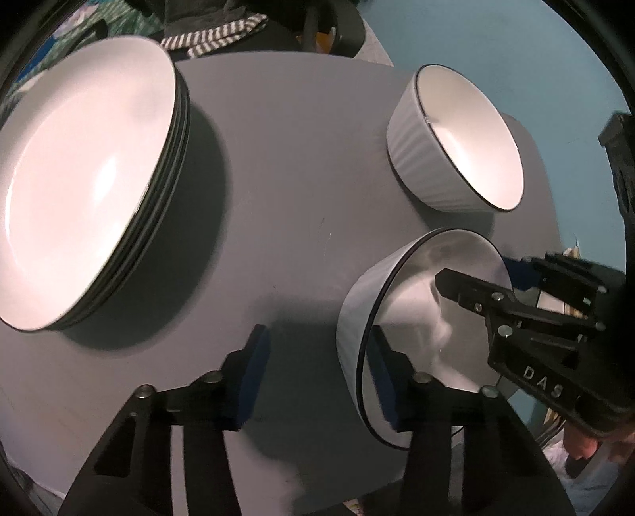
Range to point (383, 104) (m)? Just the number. 0.160
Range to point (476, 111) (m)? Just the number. 0.129
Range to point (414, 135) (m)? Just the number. 0.104
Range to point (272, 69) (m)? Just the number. 0.135
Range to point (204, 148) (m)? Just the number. 0.122
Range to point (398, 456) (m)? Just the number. 0.154
